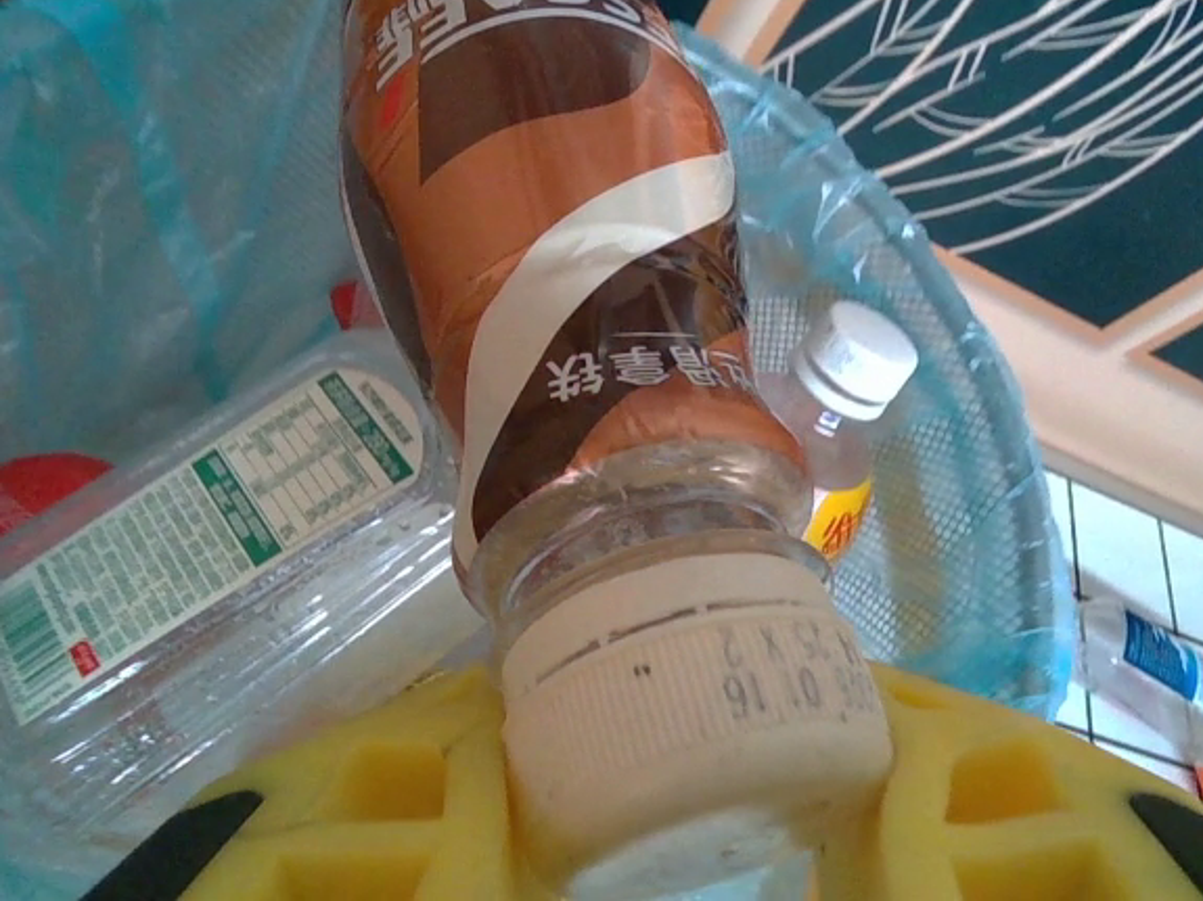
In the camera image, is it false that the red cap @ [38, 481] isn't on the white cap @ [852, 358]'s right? no
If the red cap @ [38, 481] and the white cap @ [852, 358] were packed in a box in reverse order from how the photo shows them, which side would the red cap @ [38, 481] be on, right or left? right
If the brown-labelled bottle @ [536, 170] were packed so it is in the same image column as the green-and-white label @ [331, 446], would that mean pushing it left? yes
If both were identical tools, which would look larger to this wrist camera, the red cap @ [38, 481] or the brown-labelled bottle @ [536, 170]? the brown-labelled bottle
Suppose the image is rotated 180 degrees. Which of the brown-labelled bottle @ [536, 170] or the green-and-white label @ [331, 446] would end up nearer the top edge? the green-and-white label
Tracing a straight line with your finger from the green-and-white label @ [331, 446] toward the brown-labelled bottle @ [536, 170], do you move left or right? right
